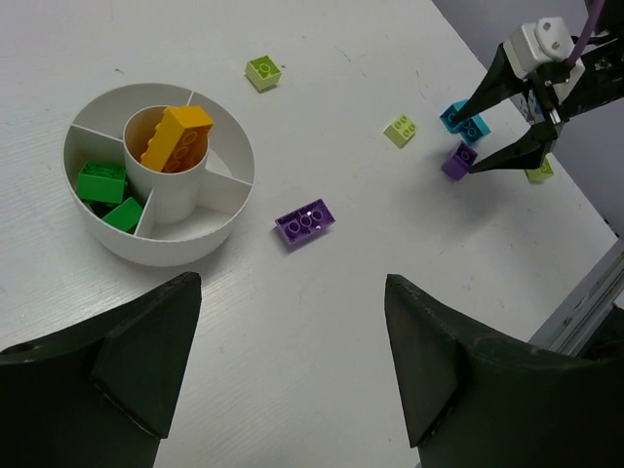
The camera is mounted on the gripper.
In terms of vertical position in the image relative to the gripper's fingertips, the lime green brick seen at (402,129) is further up.
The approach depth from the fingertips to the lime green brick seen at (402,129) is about 36.8 cm.
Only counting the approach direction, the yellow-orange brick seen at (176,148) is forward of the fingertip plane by 15.1 cm.
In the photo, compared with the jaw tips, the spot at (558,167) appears higher.
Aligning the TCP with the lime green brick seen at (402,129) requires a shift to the right.
